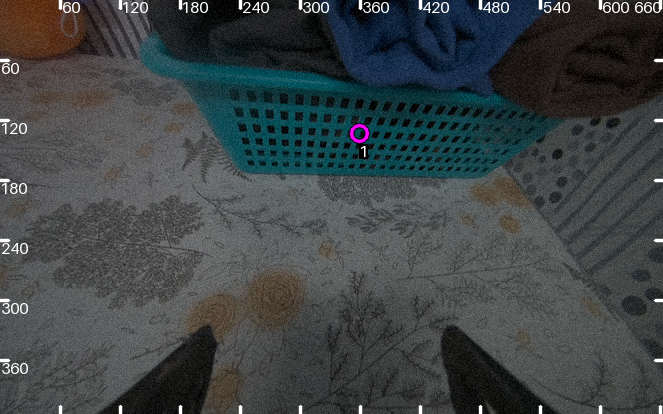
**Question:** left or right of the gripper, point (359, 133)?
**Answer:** Right

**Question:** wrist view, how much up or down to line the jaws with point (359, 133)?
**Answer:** Up by 2.1 inches

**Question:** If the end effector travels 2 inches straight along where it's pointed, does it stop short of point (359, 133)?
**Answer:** Yes

